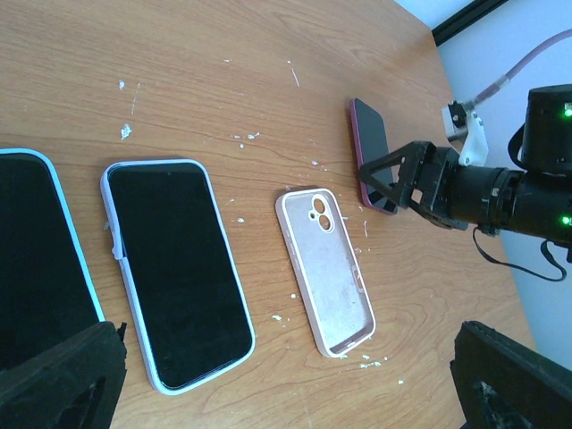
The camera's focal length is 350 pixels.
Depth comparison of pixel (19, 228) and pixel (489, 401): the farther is pixel (19, 228).
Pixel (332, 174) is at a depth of 39.0 cm.
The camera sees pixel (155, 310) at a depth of 21.5 cm.
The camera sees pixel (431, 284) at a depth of 45.8 cm.
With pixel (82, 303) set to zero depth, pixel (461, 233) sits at 37.7 cm.
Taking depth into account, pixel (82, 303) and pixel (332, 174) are 27.6 cm apart.
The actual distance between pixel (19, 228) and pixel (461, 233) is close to 57.8 cm.
